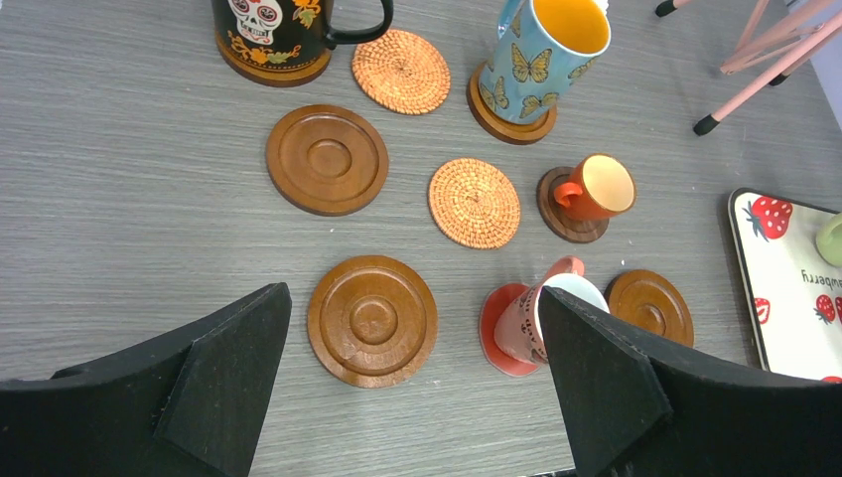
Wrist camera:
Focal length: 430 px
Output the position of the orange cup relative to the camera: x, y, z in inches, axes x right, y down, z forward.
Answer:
(6.6, -1.7, 16.0)
